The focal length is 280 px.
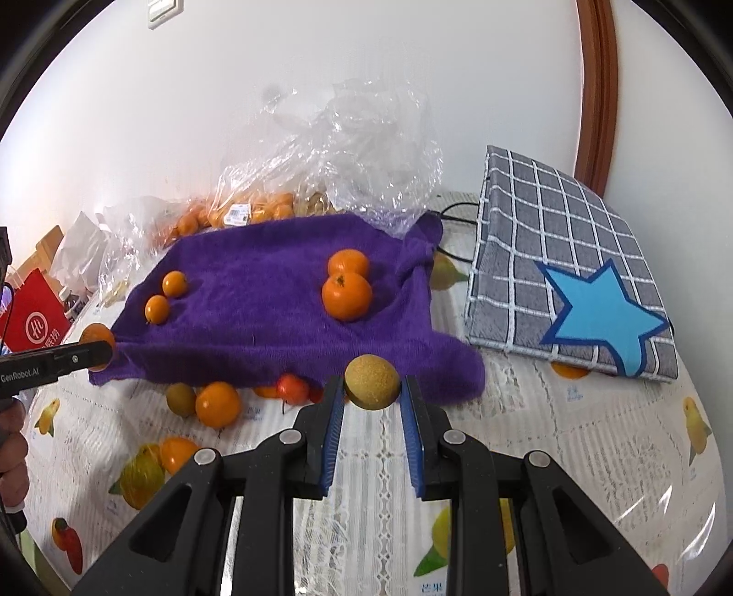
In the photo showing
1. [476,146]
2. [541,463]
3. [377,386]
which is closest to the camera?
[541,463]

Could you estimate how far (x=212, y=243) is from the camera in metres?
0.337

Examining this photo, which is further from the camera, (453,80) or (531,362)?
(453,80)

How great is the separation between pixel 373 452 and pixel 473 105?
0.520m

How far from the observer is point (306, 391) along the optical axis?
0.624 feet

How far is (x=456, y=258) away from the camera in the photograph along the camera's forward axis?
0.310 m

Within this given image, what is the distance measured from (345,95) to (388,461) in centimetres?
31.8

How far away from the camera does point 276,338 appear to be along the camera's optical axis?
0.772 feet

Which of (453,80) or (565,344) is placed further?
(453,80)

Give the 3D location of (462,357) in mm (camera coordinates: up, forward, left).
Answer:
(-31, 183, -61)

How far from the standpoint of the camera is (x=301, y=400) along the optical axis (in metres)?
0.188

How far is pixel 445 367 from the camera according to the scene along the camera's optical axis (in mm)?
177

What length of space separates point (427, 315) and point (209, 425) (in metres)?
0.179

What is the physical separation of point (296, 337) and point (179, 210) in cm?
38.3

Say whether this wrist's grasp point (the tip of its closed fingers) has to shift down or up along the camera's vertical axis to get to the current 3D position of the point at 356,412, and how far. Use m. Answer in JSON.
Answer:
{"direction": "down", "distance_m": 0.034}

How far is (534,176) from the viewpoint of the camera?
31.3 cm

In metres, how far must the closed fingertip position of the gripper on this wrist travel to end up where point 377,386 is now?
0.021

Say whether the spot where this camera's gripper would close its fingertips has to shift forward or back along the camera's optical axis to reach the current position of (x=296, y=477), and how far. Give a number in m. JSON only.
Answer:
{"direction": "back", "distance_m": 0.065}

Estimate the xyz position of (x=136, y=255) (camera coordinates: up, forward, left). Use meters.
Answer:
(0.093, 0.340, 0.387)

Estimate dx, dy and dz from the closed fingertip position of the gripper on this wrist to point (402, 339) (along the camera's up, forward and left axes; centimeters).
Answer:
(1.8, 6.2, -2.0)

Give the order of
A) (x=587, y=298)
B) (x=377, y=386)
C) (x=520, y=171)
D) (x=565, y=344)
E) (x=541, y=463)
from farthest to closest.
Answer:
(x=520, y=171)
(x=587, y=298)
(x=565, y=344)
(x=377, y=386)
(x=541, y=463)

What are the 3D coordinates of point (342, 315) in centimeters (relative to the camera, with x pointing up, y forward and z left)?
(-0.3, 23.2, 2.4)

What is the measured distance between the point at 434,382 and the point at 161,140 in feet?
2.183

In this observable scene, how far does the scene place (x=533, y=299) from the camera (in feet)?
0.735

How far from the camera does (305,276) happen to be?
292mm

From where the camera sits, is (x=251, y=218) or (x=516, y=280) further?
(x=251, y=218)

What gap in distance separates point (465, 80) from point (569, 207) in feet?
0.917
